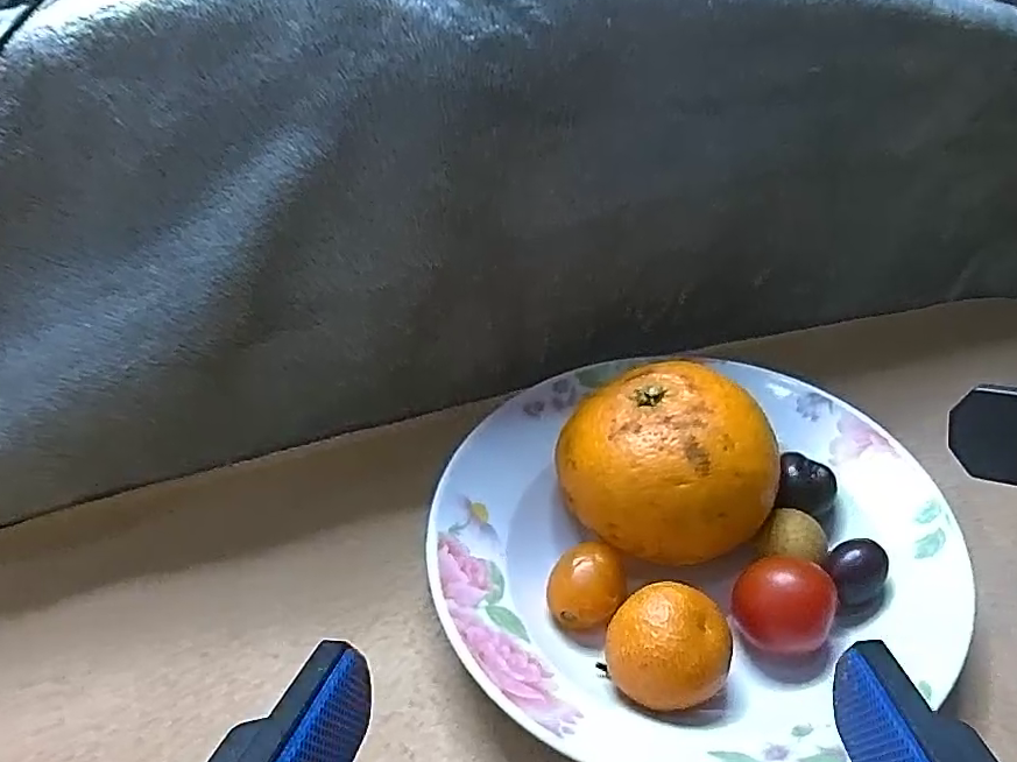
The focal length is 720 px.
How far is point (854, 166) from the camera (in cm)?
27.8
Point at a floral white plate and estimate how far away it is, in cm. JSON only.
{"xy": [502, 522], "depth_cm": 23.5}
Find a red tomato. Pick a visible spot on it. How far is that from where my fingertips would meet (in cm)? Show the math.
Where the fingertips would meet: at (602, 644), depth ~ 13.1 cm
Red tomato: at (781, 601), depth ~ 20.8 cm
Ahead = object depth - fingertip depth = 20.8 - 13.1 = 7.7 cm
Right of the fingertips ~ 5.3 cm
Down from the fingertips ~ 0.8 cm
Straight-line distance = sqrt(ahead**2 + right**2 + down**2) = sqrt(7.7**2 + 5.3**2 + 0.8**2) = 9.4 cm
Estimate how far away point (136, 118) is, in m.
0.155
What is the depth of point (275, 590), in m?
0.223
